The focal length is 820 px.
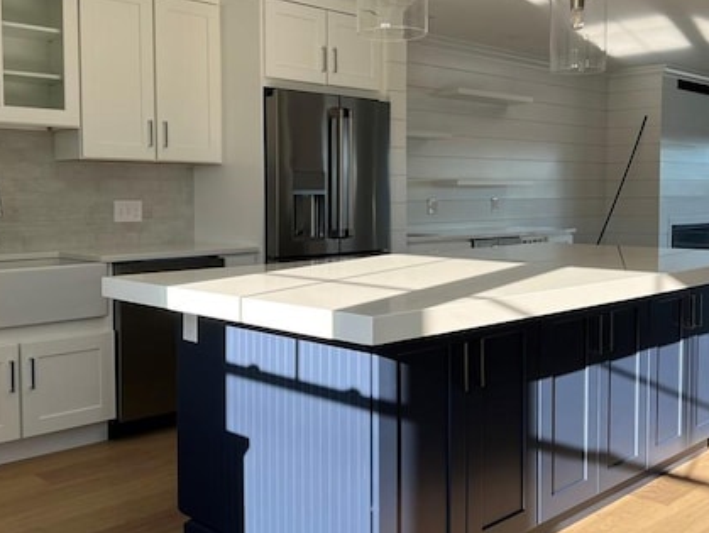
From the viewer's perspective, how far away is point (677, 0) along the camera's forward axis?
199 inches

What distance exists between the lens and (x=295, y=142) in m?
4.39

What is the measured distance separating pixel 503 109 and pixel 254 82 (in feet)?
10.8

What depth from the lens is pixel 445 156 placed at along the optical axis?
6547 mm

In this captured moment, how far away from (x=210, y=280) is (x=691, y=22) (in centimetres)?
464

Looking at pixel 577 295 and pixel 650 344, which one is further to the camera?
pixel 650 344

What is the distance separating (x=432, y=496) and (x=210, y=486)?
2.42 ft

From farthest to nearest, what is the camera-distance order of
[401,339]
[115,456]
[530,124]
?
[530,124] → [115,456] → [401,339]

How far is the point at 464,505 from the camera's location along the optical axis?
2.33 meters

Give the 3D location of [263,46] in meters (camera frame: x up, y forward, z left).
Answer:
(1.15, 4.26, 0.48)

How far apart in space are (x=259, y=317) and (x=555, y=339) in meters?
1.08

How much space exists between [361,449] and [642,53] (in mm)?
5892

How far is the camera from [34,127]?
154 inches

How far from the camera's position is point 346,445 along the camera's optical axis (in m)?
2.12

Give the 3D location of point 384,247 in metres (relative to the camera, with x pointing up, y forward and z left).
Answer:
(0.11, 4.92, -0.18)

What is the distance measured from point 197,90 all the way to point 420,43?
2.40 meters

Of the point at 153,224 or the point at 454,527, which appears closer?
the point at 454,527

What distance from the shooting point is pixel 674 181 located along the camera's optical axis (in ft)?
26.3

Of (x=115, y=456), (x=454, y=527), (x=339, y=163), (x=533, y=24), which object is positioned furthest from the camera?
(x=533, y=24)

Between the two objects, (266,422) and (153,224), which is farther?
(153,224)

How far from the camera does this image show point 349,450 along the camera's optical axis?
2115 millimetres

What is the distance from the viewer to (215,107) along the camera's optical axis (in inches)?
177

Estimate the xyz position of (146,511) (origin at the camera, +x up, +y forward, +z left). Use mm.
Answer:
(-891, 3039, 757)
